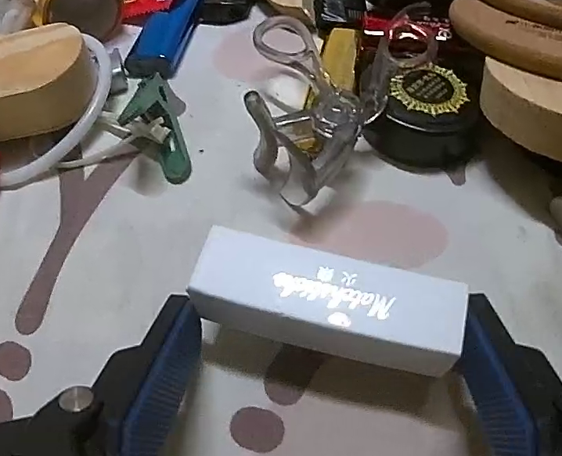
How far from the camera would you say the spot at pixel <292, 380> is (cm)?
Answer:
approximately 12.6 cm
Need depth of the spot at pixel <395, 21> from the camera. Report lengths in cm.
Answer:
approximately 17.6 cm
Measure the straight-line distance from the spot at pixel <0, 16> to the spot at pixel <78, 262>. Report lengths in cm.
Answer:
approximately 13.6 cm
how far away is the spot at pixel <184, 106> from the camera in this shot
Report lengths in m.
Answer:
approximately 0.188 m
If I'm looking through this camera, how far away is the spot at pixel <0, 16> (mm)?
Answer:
approximately 186 mm
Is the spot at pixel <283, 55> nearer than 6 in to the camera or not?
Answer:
no
